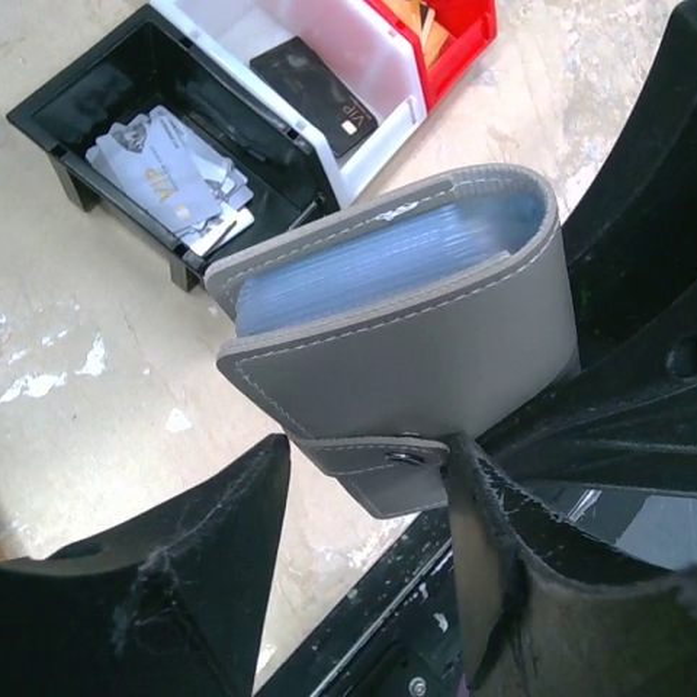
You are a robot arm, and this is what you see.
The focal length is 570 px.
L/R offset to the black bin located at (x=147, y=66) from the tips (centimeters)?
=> Left by 17.0cm.
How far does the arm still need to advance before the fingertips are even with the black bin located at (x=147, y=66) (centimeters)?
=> 34.0cm.
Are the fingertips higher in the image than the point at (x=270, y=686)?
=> Yes.
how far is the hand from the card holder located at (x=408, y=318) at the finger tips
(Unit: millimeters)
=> 58mm.
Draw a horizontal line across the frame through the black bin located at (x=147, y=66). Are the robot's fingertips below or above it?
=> Below.
